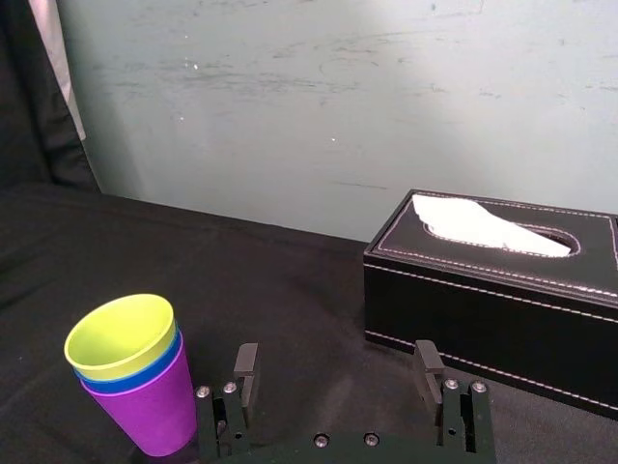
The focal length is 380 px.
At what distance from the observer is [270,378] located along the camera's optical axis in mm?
318

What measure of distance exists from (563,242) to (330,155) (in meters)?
0.512

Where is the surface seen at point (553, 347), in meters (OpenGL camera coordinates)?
(0.163, -0.074, -0.254)

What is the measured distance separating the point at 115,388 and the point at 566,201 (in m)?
0.634

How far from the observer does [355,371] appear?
0.315 meters

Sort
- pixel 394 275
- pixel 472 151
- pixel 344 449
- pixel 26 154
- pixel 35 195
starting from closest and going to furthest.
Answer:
pixel 344 449 → pixel 394 275 → pixel 472 151 → pixel 35 195 → pixel 26 154

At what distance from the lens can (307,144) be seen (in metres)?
0.758

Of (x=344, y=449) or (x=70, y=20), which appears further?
(x=70, y=20)

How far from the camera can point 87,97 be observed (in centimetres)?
104.0

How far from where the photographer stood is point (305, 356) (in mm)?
335

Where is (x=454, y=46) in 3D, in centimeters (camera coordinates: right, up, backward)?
(20.7, 27.9, -55.1)

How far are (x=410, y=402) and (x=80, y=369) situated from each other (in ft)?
0.733

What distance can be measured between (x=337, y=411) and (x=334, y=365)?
0.043 metres

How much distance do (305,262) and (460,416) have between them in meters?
0.324

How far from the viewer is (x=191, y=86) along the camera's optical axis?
83.7 cm

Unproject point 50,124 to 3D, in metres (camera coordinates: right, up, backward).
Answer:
(-0.565, 0.246, -0.813)

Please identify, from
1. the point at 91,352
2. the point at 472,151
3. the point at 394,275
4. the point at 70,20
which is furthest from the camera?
the point at 70,20

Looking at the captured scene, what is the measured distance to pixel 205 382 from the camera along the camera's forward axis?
1.053 feet

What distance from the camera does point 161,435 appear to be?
25.2 centimetres

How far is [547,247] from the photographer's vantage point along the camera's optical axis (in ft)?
0.899

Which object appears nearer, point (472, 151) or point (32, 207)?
point (472, 151)

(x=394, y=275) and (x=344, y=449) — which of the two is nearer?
(x=344, y=449)

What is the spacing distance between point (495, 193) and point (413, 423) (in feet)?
1.540
